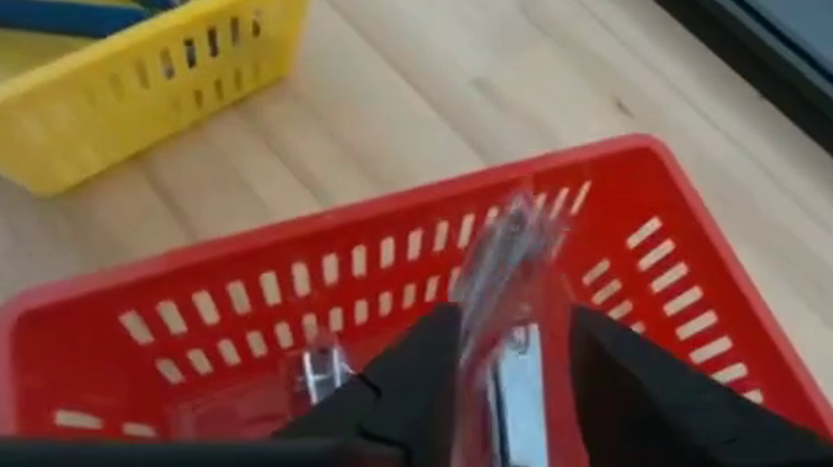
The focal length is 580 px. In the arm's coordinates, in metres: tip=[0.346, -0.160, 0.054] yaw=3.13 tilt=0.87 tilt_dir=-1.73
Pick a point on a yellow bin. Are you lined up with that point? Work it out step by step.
Yellow bin: at (47, 105)
Where the gripper would land if lowered straight down: (477, 387)
Error right in the picture ≈ -0.109 m
Error up in the picture ≈ 0.052 m
Picture right, in the arm's axes = (cos(yaw), sin(yaw)) = (cos(3.13), sin(3.13)) = (-1.000, 0.012)
Picture up, in the arm's axes = (-sin(yaw), cos(yaw)) = (-0.012, -1.000)
Move = error right × picture right + error up × picture up = -0.109 × (-1.000, 0.012) + 0.052 × (-0.012, -1.000) = (0.108, -0.053) m
New position = tip + move = (0.346, -0.160) + (0.108, -0.053) = (0.454, -0.213) m
Length of the move = √(0.108² + (-0.053)²) = 0.120 m
Lined up (within 0.02 m)? 0.120 ≥ 0.02, so no
